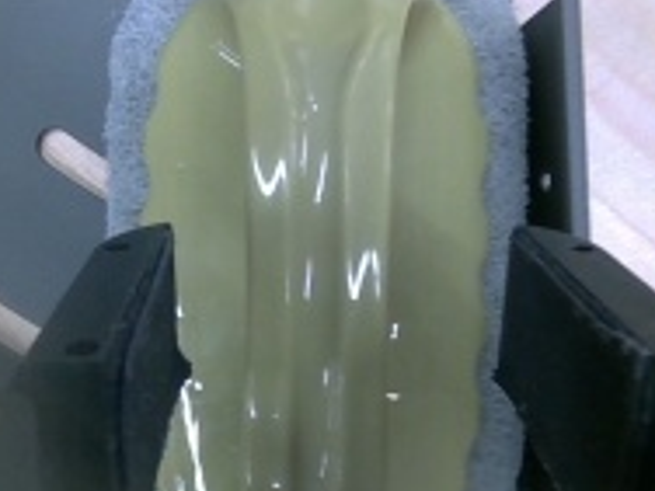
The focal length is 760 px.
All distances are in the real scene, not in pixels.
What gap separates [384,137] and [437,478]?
5.3cm

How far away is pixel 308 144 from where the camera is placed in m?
0.100

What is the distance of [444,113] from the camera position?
0.115m

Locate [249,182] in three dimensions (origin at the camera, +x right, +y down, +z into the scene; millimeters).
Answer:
(-11, -9, 103)

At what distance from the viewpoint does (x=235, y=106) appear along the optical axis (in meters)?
0.109

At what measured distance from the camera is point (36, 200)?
6.53 inches

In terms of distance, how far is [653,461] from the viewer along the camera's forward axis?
0.245 ft

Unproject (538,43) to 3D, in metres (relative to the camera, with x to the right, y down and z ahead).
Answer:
(0.033, -0.032, 0.123)

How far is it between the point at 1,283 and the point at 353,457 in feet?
0.334

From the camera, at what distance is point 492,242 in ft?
0.418

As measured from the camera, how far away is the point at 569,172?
10.9 cm

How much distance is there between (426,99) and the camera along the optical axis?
113 mm

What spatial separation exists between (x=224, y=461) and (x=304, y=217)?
3.8cm

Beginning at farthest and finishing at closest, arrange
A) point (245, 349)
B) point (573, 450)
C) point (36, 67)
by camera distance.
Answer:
point (36, 67) > point (245, 349) > point (573, 450)

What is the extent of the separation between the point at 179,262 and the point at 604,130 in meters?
0.102

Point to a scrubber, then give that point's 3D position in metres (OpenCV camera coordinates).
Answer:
(322,255), at (-0.001, 0.001, 0.101)

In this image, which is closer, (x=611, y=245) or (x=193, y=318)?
(x=193, y=318)

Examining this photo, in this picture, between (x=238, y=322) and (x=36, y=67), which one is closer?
(x=238, y=322)
